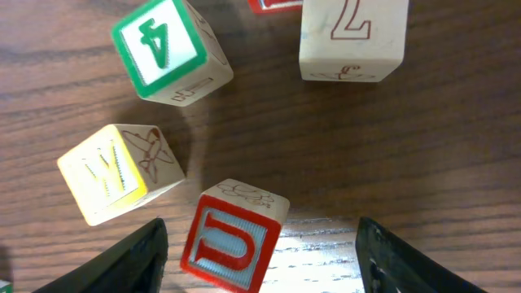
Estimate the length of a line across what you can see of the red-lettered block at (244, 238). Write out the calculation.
Actual span ≈ 2.9 cm
Endpoints: (194, 221), (273, 249)
Apparent span = √((273 − 194)² + (249 − 221)²) = 84 px
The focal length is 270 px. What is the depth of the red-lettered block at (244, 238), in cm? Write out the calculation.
Depth = focal length × actual span ÷ apparent span = 270 × 2.9 ÷ 84 = 9.3 cm
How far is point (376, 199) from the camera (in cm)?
10.9
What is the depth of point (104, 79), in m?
0.13
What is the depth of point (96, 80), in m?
0.13
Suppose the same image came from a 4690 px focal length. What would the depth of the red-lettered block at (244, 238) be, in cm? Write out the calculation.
Depth = focal length × actual span ÷ apparent span = 4690 × 2.9 ÷ 84 = 161.9 cm
